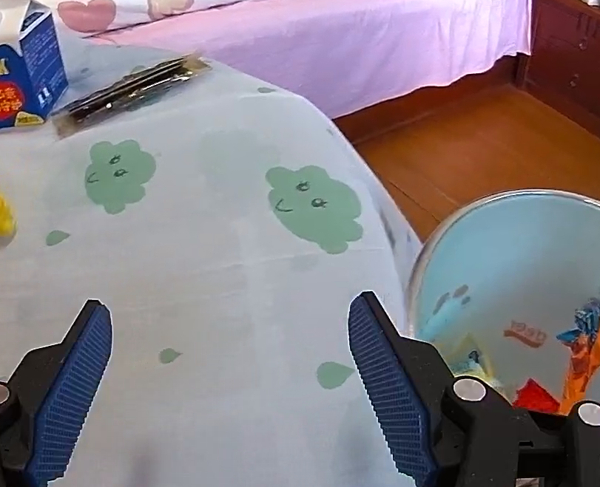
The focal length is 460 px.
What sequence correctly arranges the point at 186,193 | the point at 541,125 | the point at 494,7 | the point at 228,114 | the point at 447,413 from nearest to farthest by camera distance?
the point at 447,413 < the point at 186,193 < the point at 228,114 < the point at 494,7 < the point at 541,125

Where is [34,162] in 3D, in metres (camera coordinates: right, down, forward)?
(-0.174, -0.051, 0.262)

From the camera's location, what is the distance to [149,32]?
837 mm

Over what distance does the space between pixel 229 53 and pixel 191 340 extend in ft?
2.851

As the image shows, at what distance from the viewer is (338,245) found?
0.696 ft

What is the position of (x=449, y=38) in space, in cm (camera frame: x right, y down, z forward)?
(49.6, -62.7, 129.2)

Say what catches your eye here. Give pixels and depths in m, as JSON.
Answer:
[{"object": "blue LOOK carton", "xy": [6, 74], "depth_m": 0.272}, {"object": "nightstand", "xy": [594, 59], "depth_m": 1.351}, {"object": "light blue trash bin", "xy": [579, 332], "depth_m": 0.286}, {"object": "dark flat packet", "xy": [135, 92], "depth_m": 0.303}, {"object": "bed", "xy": [305, 0], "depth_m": 1.010}]

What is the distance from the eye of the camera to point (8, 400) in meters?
0.065

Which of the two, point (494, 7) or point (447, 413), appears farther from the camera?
point (494, 7)

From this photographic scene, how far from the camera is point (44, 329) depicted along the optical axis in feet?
0.576

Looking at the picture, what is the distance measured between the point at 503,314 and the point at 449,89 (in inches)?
51.91

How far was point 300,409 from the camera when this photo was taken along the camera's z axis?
15.5cm

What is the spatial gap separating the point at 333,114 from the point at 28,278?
3.624ft

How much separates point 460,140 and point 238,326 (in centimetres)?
140.2

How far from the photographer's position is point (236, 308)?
0.187 m

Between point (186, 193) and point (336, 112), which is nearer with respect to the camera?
point (186, 193)

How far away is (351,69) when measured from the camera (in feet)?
3.758

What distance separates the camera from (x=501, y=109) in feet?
5.166
